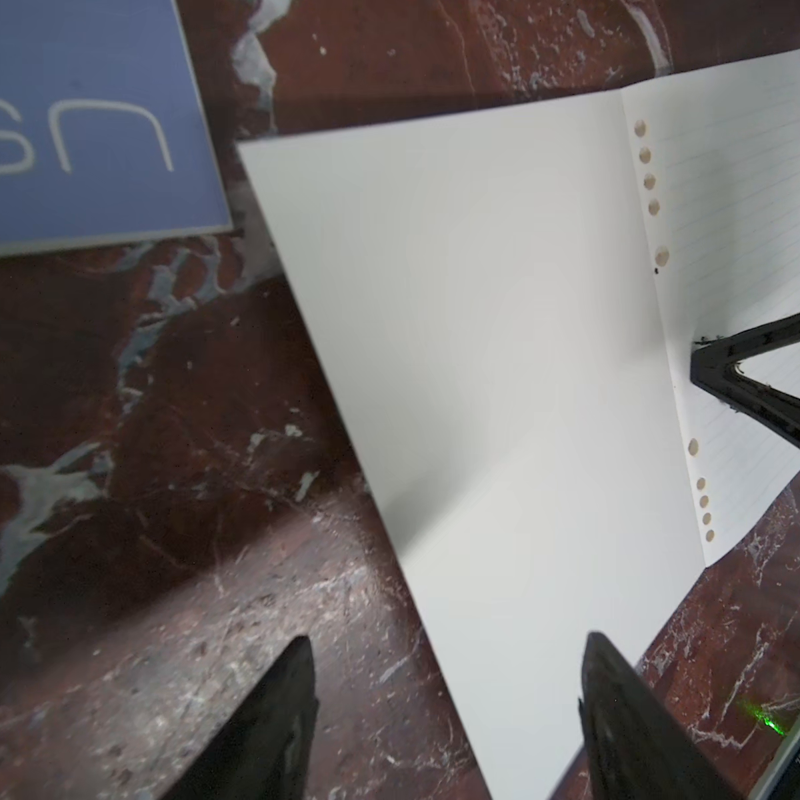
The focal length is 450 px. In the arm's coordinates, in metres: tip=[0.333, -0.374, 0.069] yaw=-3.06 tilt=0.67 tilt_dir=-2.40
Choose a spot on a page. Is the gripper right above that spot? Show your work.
Page: at (717, 129)
Where the gripper would land: (361, 562)
Gap right in the image ≈ 0.173 m
Gap up in the image ≈ 0.156 m
Image right, in the arm's axes = (cos(yaw), sin(yaw)) = (cos(-3.06), sin(-3.06)) = (-0.997, -0.082)
Image up, in the arm's axes = (-sin(yaw), cos(yaw)) = (0.082, -0.997)
Move = gap right × image right + gap up × image up = 0.173 × (-0.997, -0.082) + 0.156 × (0.082, -0.997) = (-0.160, -0.170) m
Goal = tip + move = (0.333, -0.374) + (-0.160, -0.170) = (0.173, -0.544) m
Length of the move = √((-0.160)² + (-0.170)²) = 0.233 m
Lined up (within 0.02 m)? 0.233 ≥ 0.02, so no
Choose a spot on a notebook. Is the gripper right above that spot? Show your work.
Notebook: at (517, 254)
Where the gripper would land: (361, 562)
Gap right in the image ≈ 0.057 m
Gap up in the image ≈ 0.092 m
Image right, in the arm's axes = (cos(yaw), sin(yaw)) = (cos(-3.06), sin(-3.06)) = (-0.997, -0.082)
Image up, in the arm's axes = (-sin(yaw), cos(yaw)) = (0.082, -0.997)
Move = gap right × image right + gap up × image up = 0.057 × (-0.997, -0.082) + 0.092 × (0.082, -0.997) = (-0.049, -0.096) m
Goal = tip + move = (0.333, -0.374) + (-0.049, -0.096) = (0.284, -0.470) m
Length of the move = √((-0.049)² + (-0.096)²) = 0.108 m
Lined up (within 0.02 m)? 0.108 ≥ 0.02, so no
